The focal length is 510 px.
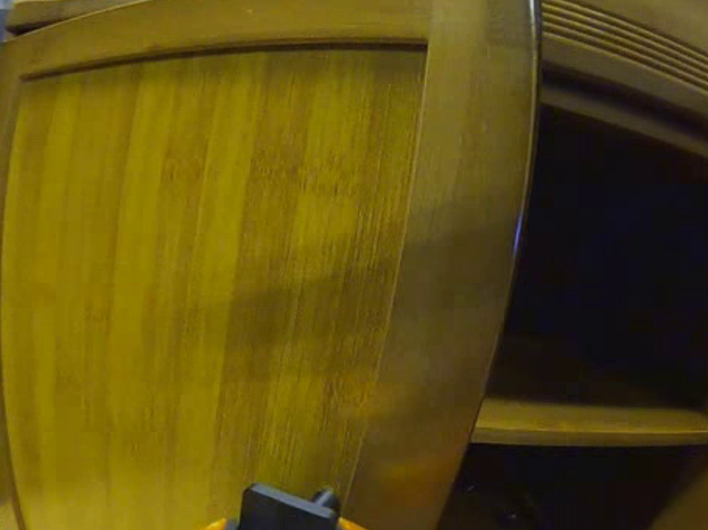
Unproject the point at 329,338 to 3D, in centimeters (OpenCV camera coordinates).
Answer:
(-0.7, 2.6, 15.3)

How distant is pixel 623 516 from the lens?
36.4 centimetres

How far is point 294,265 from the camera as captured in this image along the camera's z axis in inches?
6.11

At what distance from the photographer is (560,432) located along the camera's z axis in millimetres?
261

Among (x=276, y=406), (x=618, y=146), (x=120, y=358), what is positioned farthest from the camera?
(x=618, y=146)

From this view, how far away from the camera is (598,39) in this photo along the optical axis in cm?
21.6

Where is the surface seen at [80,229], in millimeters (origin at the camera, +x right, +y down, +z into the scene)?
(-118, -20, 192)

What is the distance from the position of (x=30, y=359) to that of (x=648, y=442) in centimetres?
37.5

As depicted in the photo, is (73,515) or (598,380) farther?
(598,380)

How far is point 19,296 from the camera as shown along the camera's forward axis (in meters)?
0.21

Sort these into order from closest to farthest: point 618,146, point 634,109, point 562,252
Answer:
point 634,109 → point 618,146 → point 562,252

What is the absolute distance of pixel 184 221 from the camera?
169 mm

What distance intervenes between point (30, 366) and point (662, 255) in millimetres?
539

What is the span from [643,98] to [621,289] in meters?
0.33

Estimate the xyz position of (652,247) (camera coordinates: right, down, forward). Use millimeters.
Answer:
(315, -26, 455)

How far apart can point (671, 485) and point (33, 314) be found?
1.581 ft

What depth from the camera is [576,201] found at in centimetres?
49.4

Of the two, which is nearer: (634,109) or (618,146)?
(634,109)

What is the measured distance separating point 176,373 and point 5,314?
124 millimetres

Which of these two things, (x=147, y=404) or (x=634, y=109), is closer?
(x=147, y=404)

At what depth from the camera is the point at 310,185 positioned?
0.497 feet

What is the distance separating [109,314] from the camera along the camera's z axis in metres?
0.19

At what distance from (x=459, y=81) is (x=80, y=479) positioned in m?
0.27
